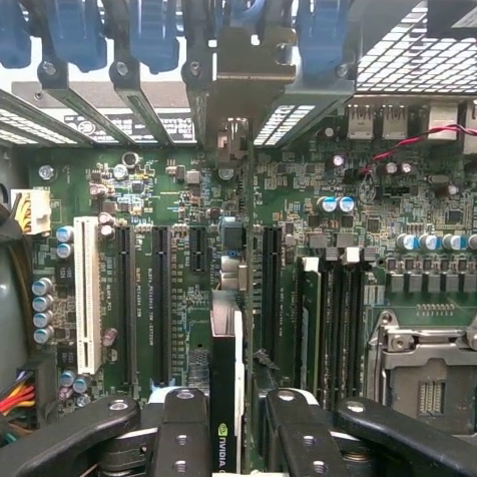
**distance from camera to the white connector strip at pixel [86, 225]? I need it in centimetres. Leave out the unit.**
21.1

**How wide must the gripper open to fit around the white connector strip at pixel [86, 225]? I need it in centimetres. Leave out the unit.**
1.3

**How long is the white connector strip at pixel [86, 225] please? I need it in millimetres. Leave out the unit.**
85

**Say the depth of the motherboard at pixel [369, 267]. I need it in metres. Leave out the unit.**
0.209

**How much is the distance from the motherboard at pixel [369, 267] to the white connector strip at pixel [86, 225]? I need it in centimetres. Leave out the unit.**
15.2

